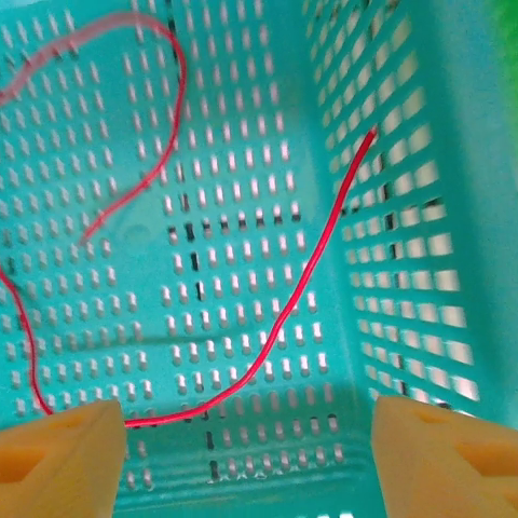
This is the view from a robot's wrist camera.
Fingertips to the teal basket seen at 411,216: how far? Round it. Answer in a sentence.
Right now, the teal basket seen at 411,216 is 0.08 m from the gripper tips.
